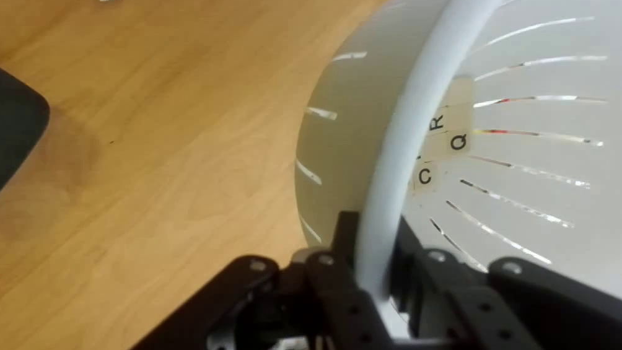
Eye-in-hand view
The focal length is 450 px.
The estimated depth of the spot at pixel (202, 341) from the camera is 9.1 centimetres.
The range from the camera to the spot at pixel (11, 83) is 25.4 centimetres.
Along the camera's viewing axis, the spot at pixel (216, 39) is 35.2 centimetres out.
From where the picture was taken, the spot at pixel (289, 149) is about 42.3 centimetres away.
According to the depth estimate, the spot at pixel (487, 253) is 28.3 centimetres from the camera.
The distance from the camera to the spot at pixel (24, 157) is 25.9 centimetres.
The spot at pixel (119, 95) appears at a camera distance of 32.4 centimetres.
